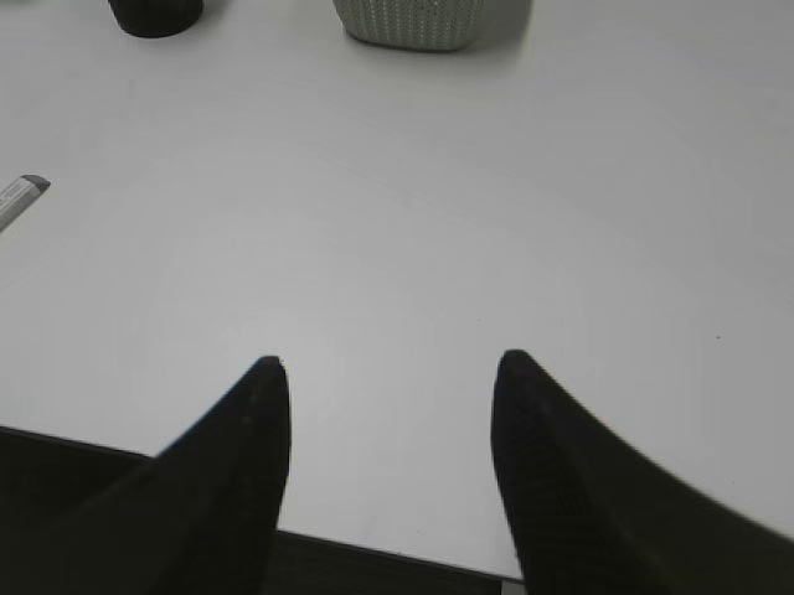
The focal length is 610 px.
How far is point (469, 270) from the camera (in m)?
0.40
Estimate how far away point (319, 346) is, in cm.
37.2
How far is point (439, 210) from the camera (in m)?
0.43
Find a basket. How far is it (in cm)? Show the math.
Location: (426, 25)
Endpoints: (344, 25), (479, 25)
Size in the image = 479 - 344 = 135 px
True size ≈ 11.2 cm
Depth = focal length * true size / size in the image = 610 * 11.2 / 135 = 50.6 cm
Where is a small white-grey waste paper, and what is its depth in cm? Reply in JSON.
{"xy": [26, 189], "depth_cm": 43.1}
